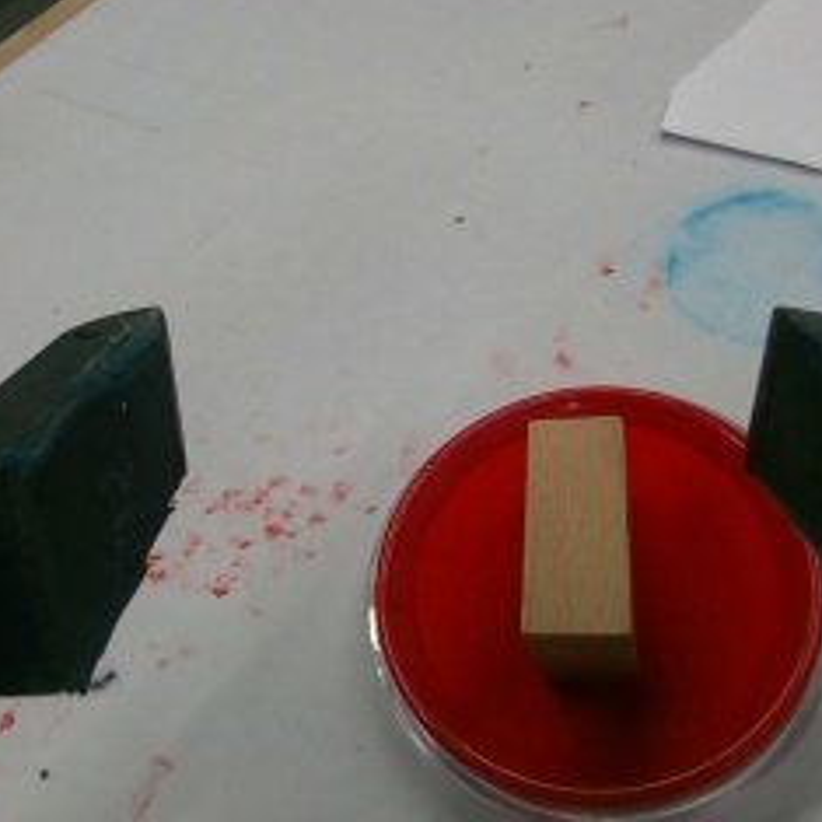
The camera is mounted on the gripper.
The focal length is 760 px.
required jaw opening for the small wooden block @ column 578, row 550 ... 0.6 inches.
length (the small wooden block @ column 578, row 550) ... 1.6 inches.
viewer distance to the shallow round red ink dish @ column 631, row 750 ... 4.5 inches.
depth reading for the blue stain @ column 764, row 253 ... 7.0 inches.
